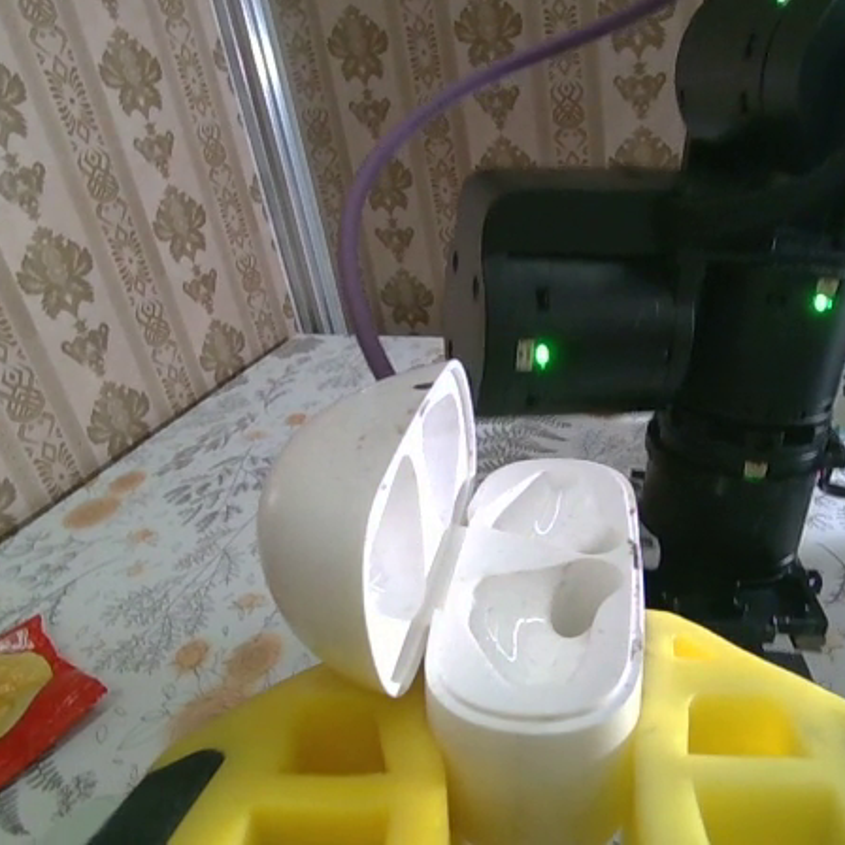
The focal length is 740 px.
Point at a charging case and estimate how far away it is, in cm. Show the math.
Pixel: (542, 600)
Opposite edges: (337, 403), (627, 761)
Apparent size = √((627 - 337)² + (761 - 403)²) = 461 px
Real size ≈ 4.5 cm
Distance from the camera = focal length · real size / apparent size = 740 · 4.5 / 461 = 7.2 cm
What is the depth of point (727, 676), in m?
0.073
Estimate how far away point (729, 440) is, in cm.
22.7
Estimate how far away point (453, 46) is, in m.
0.704
